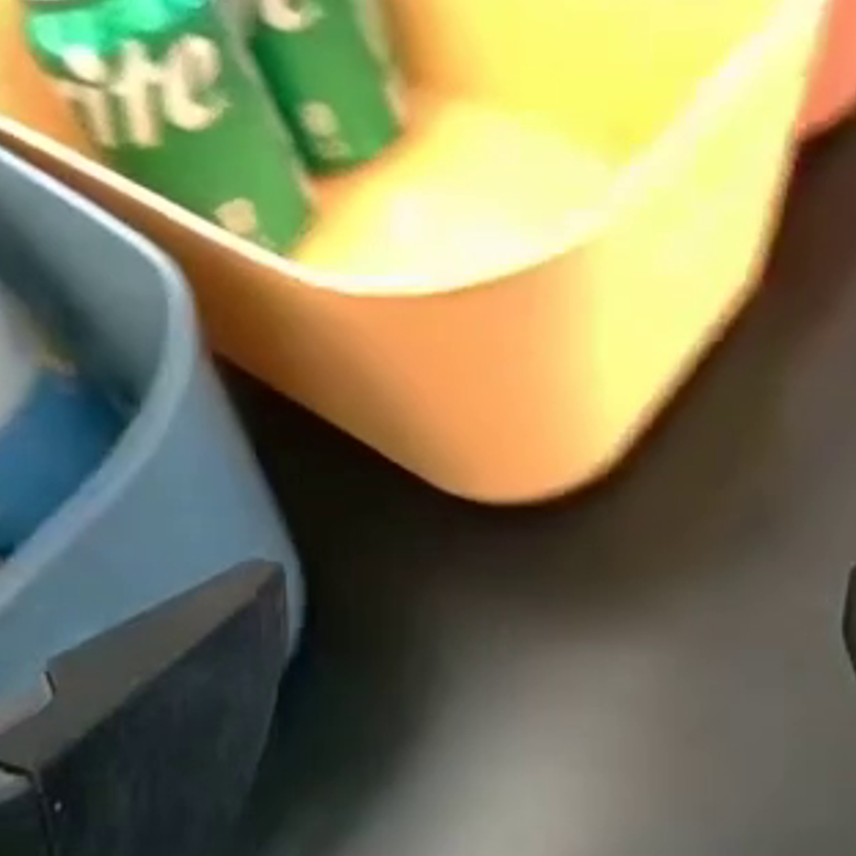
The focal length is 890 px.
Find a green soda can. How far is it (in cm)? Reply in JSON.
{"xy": [141, 56], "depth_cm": 28.5}
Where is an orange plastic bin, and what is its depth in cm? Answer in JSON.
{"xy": [496, 304], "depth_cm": 19.1}
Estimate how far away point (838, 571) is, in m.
0.253
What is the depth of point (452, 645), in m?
0.261
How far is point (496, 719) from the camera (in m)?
0.247
